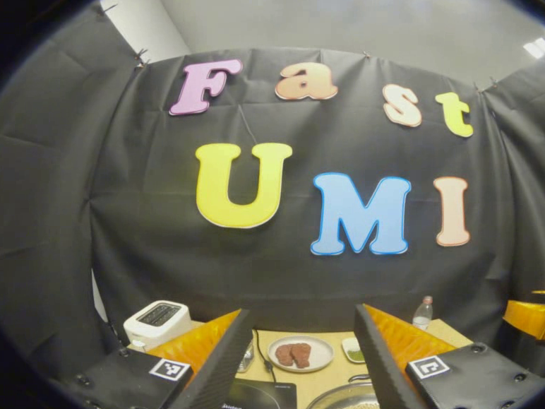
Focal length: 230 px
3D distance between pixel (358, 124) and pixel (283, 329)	976 mm
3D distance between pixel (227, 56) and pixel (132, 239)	1058 mm
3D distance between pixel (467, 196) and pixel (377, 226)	493 mm
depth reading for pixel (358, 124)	794 mm
